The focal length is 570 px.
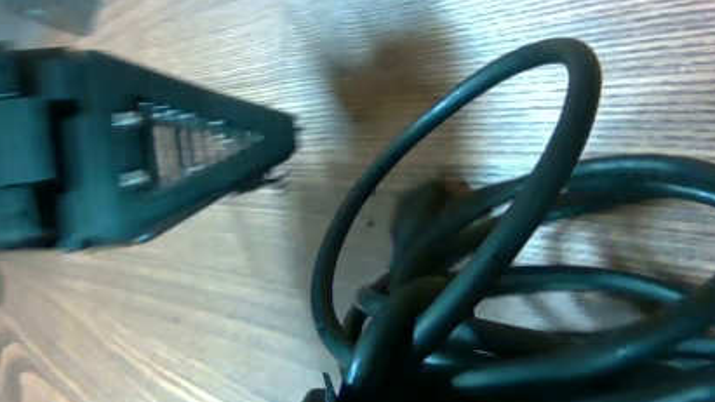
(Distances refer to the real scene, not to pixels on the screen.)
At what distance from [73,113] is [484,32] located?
5.88 inches

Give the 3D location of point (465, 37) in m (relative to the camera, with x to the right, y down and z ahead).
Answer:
(0.042, -0.063, 0.220)

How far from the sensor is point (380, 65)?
25.1cm

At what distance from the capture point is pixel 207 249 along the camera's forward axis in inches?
13.49

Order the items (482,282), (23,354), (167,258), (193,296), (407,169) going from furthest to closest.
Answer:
(23,354), (167,258), (193,296), (407,169), (482,282)

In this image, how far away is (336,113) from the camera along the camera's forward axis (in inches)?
10.56

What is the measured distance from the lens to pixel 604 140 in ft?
0.601

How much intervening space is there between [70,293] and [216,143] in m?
0.357

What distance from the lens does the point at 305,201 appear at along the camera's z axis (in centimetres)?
28.3

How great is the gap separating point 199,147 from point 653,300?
6.46 inches

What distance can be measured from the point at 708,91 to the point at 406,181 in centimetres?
11.3

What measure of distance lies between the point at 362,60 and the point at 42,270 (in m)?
0.441

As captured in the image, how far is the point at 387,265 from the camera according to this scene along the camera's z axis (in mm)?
244

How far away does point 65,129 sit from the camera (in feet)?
0.610

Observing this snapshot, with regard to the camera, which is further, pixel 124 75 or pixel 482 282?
pixel 124 75

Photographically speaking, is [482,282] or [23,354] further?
[23,354]

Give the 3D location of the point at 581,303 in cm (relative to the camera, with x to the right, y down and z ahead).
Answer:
(7.5, 3.4, 18.6)

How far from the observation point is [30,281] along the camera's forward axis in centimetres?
56.8

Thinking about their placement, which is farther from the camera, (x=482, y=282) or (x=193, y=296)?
(x=193, y=296)

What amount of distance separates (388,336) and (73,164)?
14.1 cm

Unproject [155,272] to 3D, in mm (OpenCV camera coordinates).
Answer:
(-139, 49, 387)

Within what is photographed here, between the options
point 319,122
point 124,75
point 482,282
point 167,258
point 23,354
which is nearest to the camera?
point 482,282

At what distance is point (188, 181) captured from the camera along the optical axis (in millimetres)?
203
